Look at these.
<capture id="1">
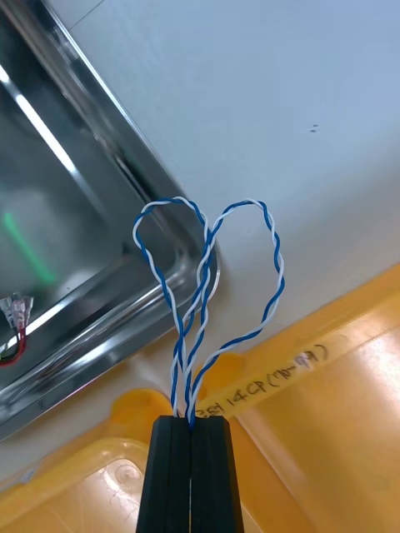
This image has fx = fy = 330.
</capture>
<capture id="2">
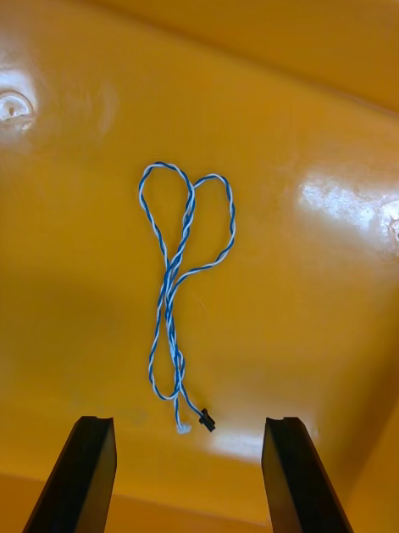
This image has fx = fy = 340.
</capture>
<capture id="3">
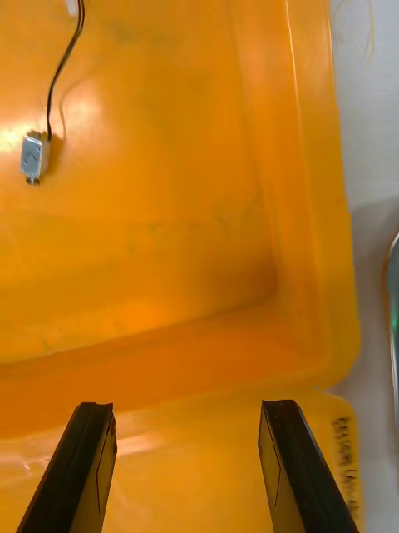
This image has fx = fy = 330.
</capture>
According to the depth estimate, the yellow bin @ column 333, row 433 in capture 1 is 25 centimetres from the camera.
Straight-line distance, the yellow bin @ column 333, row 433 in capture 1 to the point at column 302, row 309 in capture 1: 10 centimetres.
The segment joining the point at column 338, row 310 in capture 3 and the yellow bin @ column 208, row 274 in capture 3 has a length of 8 centimetres.
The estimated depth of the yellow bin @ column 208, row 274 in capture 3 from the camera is 21 centimetres.
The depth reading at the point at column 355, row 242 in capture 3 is 21 centimetres.
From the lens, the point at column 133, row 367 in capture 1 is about 25 centimetres away.
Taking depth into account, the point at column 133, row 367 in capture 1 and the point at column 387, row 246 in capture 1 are 20 centimetres apart.
